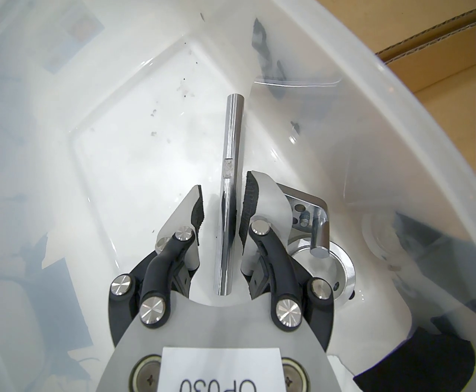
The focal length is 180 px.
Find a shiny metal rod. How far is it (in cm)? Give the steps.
Position in the image: (230, 156)
Endpoints: (222, 295), (236, 93)
Apparent size = sqrt((236 - 222)^2 + (295 - 93)^2) = 202 px
True size: about 15.2 cm
Depth = focal length * true size / apparent size = 180 * 15.2 / 202 = 13.5 cm
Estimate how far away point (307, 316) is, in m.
0.063
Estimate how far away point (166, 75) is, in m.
0.165
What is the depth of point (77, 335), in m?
0.177
